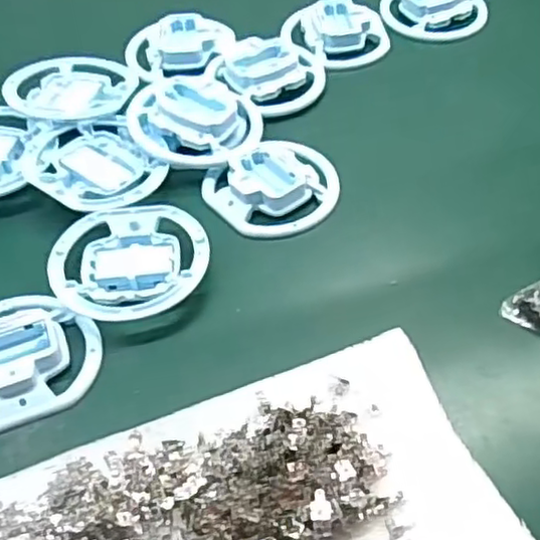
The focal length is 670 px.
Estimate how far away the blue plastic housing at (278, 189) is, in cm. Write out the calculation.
Endpoints: (200, 190), (340, 189)
Real span ≈ 10.8 cm
Apparent span = sqrt((340 - 200)^2 + (190 - 189)^2) = 140 px
Distance = focal length * real span / apparent span = 670 * 10.8 / 140 = 51.7 cm
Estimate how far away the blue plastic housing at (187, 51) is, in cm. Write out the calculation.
Endpoints: (125, 54), (235, 36)
Real span ≈ 10.2 cm
Apparent span = sqrt((235 - 125)^2 + (54 - 36)^2) = 111 px
Distance = focal length * real span / apparent span = 670 * 10.2 / 111 = 61.6 cm
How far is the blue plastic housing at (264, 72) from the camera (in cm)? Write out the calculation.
Endpoints: (215, 77), (326, 77)
Real span ≈ 9.8 cm
Apparent span = 326 - 215 = 111 px
Distance = focal length * real span / apparent span = 670 * 9.8 / 111 = 59.2 cm
